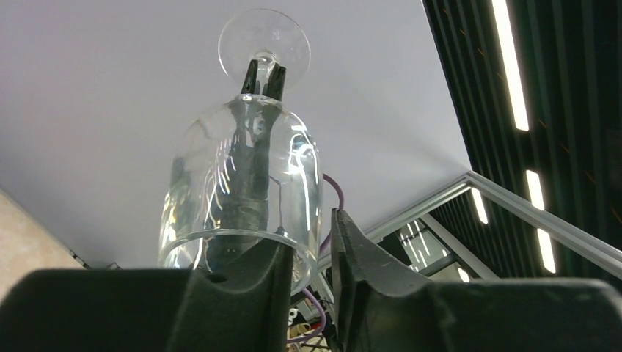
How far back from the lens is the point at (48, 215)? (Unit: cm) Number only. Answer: 69.8
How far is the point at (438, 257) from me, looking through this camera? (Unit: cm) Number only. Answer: 470.7
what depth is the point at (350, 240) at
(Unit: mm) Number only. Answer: 104
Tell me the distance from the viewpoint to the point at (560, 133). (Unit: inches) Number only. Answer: 80.2
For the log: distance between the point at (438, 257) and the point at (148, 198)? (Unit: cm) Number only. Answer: 469.0
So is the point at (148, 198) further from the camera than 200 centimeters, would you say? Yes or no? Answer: No
